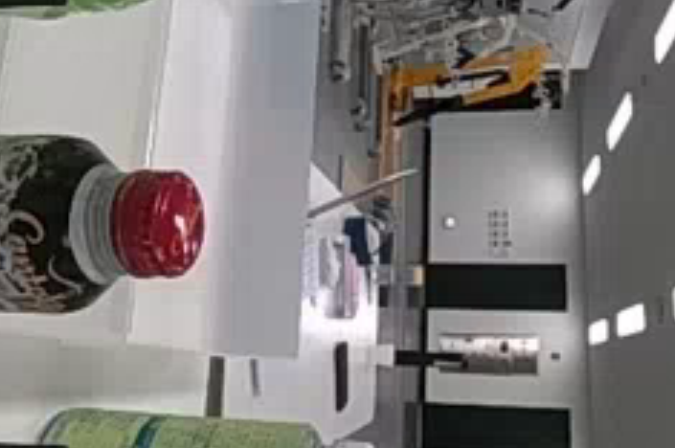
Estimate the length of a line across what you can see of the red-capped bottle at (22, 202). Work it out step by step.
Real size ≈ 6.3 cm
Edge pixels: (22, 136), (22, 311)
Apparent size = 311 - 136 = 175 px
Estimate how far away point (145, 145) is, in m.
0.30
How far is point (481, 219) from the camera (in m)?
11.04
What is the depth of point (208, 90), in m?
0.55
